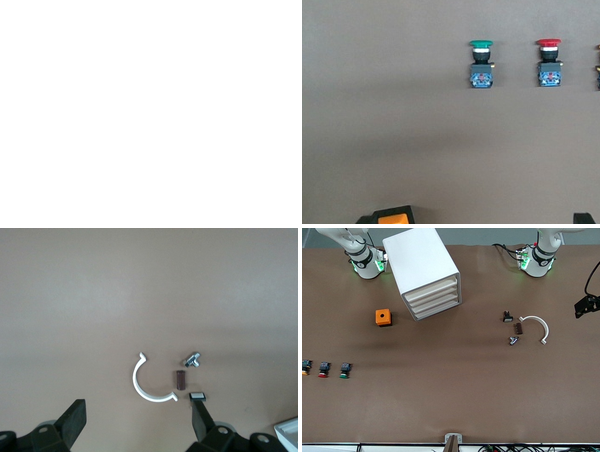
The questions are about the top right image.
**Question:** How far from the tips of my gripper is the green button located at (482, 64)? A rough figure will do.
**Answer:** Around 0.40 m, I'd say.

